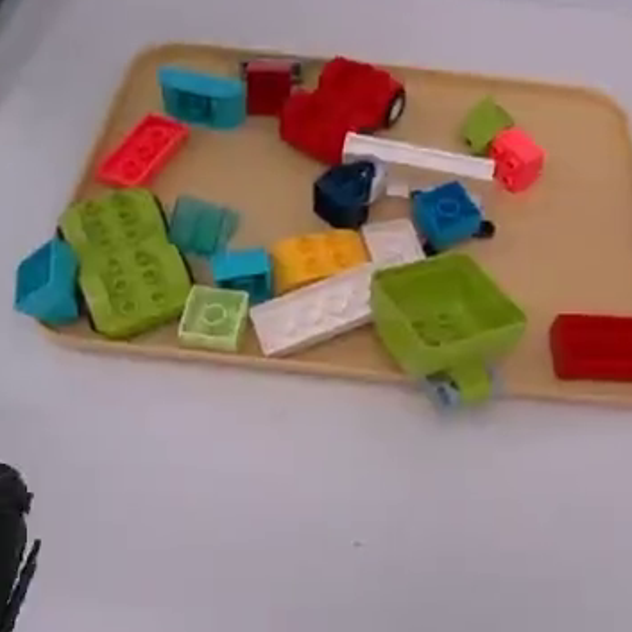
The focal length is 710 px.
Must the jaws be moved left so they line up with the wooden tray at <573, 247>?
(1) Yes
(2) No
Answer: 2
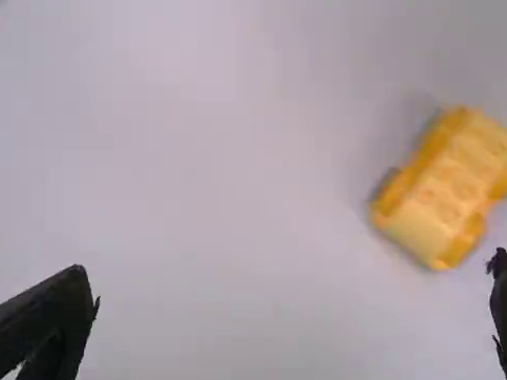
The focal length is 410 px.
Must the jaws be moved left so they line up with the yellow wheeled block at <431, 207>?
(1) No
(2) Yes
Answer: 1
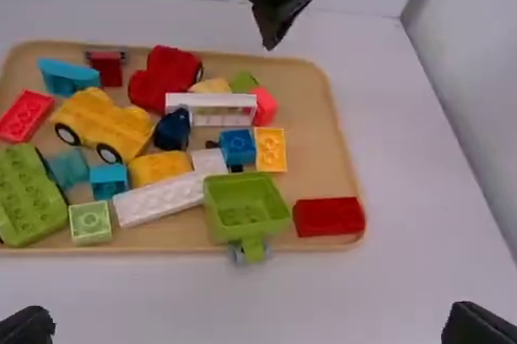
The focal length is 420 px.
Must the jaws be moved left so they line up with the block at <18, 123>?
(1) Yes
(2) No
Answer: 1
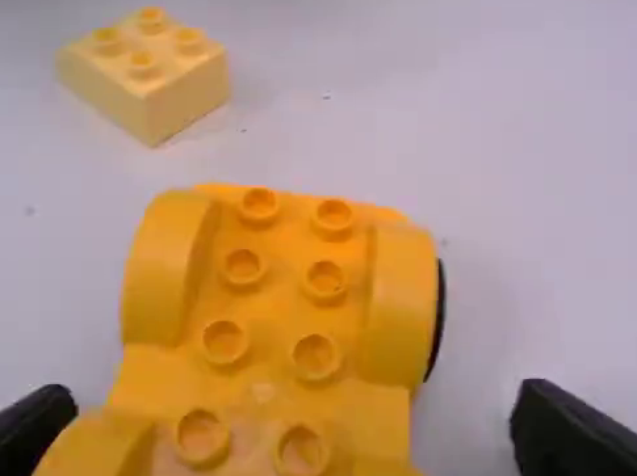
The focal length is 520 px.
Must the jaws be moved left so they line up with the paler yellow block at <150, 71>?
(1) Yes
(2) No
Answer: 1
